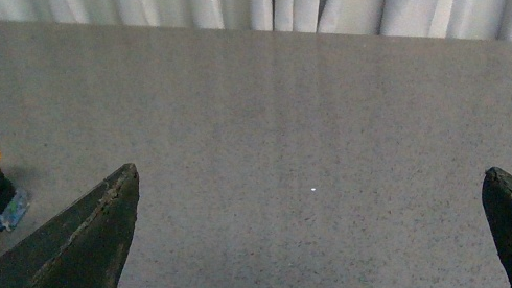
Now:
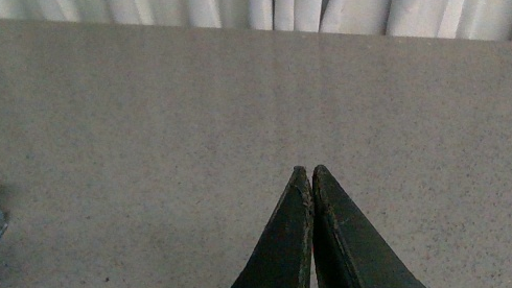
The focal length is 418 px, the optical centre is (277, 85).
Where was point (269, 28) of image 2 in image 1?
[269, 29]
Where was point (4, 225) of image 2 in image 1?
[27, 204]
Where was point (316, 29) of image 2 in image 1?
[313, 30]
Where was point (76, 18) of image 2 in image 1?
[86, 20]
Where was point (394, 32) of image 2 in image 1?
[387, 33]
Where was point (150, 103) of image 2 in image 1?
[159, 97]
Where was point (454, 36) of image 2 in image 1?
[443, 35]
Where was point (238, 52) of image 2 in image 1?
[240, 51]
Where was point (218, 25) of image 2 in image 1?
[222, 27]
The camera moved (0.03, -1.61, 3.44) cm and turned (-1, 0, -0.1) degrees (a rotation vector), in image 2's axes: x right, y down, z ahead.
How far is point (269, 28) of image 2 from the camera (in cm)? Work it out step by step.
Match in image 1: (269, 29)
Lens distortion: small
Corrected for the turn = (269, 29) rotated by (1, 0, 0.1) degrees = (269, 22)
Shift in y = 22 − 28 = -6 px, too small to triangulate
Depth ≈ 66.4 cm
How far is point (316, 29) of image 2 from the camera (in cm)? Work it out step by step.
Match in image 1: (313, 30)
Lens distortion: small
Corrected for the turn = (313, 30) rotated by (1, 0, 0.1) degrees = (313, 23)
Shift in y = 23 − 29 = -6 px, too small to triangulate
Depth ≈ 64.2 cm
